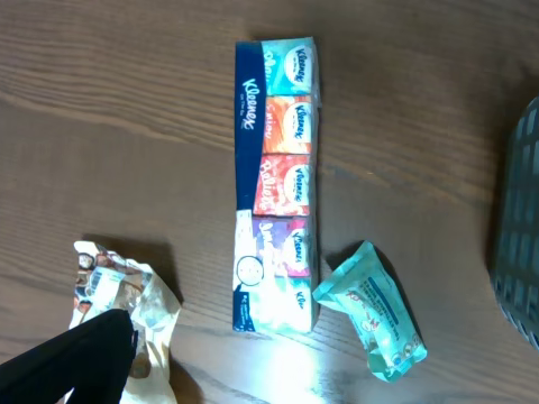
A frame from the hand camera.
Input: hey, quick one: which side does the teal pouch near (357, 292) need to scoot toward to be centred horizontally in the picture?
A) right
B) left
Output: B
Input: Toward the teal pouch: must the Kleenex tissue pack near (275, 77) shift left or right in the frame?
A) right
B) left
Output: A
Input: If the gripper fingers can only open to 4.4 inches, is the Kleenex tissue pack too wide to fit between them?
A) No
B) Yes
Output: A
